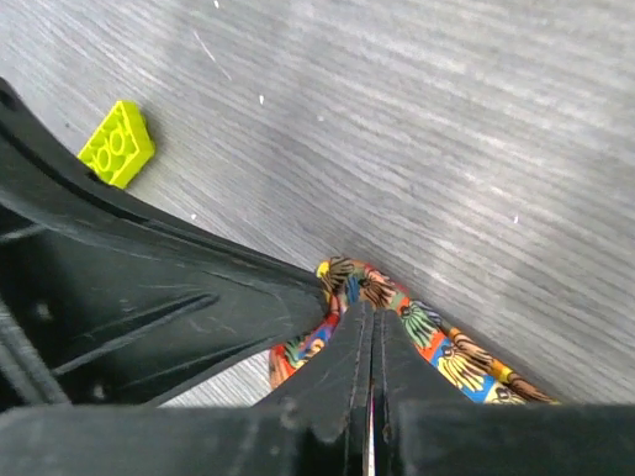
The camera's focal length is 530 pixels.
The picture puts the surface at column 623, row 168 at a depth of 14.6cm.
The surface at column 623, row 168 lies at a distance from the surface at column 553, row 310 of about 4.8cm.
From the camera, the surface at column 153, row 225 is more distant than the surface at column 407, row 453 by 13.6cm.
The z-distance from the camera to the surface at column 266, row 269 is 17.2cm.
